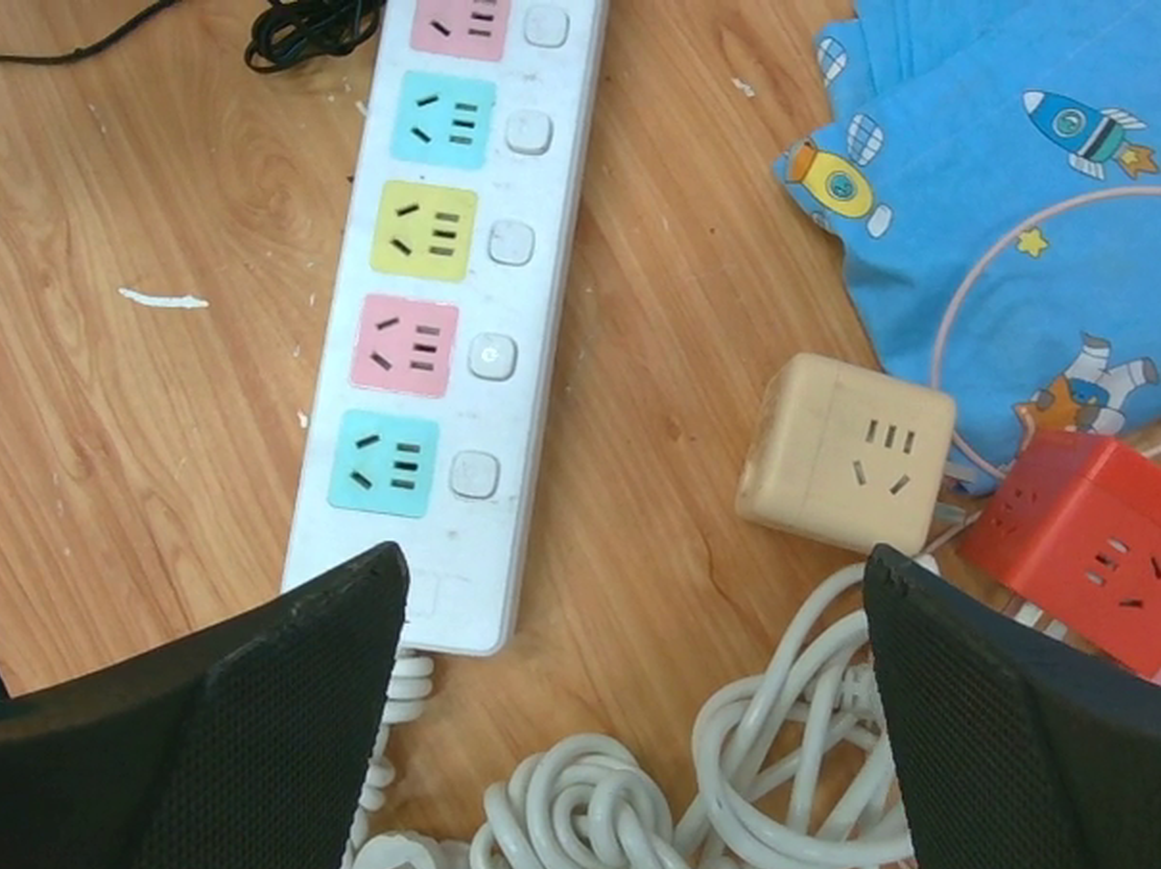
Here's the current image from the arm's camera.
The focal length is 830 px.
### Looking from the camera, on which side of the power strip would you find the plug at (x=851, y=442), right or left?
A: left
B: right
B

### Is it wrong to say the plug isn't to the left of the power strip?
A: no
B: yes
A

